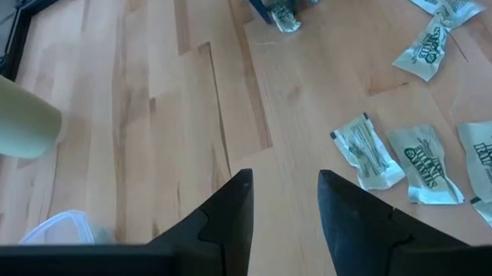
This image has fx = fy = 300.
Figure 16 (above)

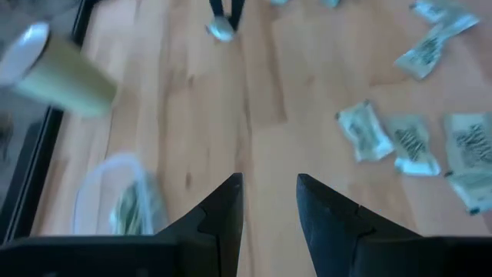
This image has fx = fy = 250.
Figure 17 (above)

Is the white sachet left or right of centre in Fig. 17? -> right
